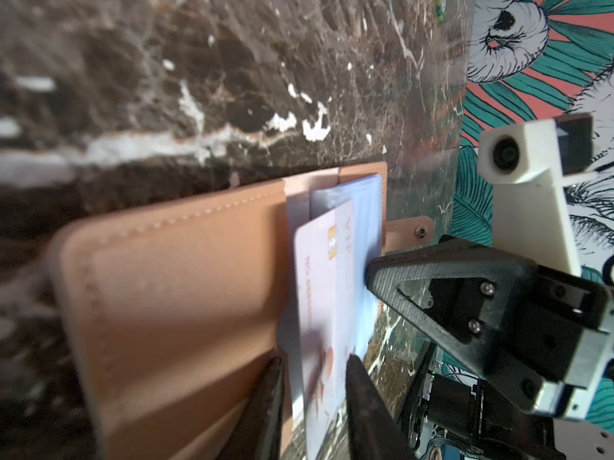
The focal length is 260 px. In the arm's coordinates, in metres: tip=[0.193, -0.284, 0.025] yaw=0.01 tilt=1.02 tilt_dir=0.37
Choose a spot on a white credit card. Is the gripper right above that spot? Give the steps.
White credit card: pixel (322, 279)
Where the gripper would land: (306, 370)
Gap right in the image ≈ 0.010 m
Gap up in the image ≈ 0.030 m
Image right, in the arm's axes = (cos(yaw), sin(yaw)) = (cos(0.01), sin(0.01)) = (1.000, 0.010)
Image up, in the arm's axes = (-sin(yaw), cos(yaw)) = (-0.010, 1.000)
Move = gap right × image right + gap up × image up = 0.010 × (1.000, 0.010) + 0.030 × (-0.010, 1.000) = (0.010, 0.030) m
New position = tip + move = (0.193, -0.284) + (0.010, 0.030) = (0.203, -0.254) m
Length of the move = √(0.010² + 0.030²) = 0.032 m
Lined up (within 0.02 m)? 0.032 ≥ 0.02, so no
